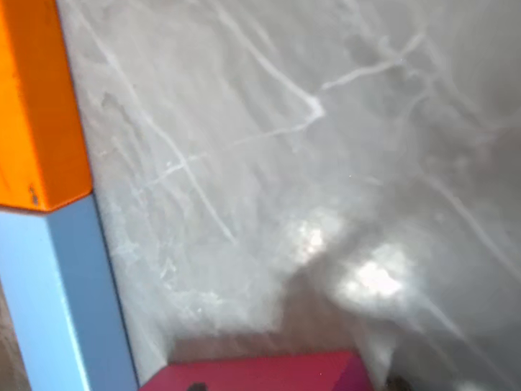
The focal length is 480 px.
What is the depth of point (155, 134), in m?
0.110
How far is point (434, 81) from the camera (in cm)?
7.7
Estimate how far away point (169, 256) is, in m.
0.119
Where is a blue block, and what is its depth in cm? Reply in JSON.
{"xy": [48, 248], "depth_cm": 11.6}
